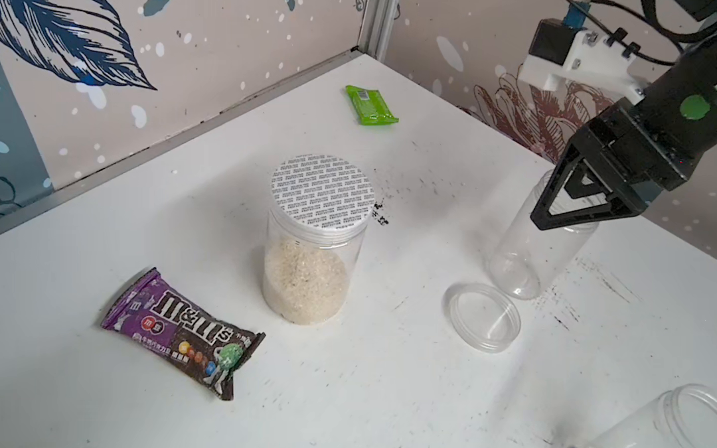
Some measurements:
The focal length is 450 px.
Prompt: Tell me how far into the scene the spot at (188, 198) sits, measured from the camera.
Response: 474 mm.

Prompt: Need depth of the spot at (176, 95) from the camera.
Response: 542 mm.

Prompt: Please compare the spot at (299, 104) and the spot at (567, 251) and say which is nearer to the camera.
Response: The spot at (567, 251).

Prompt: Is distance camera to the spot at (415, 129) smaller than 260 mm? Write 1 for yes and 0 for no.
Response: 0

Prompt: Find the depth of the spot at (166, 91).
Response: 525 mm.

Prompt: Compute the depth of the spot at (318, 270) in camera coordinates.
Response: 355 mm.

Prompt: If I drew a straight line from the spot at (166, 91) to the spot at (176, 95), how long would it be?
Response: 17 mm.

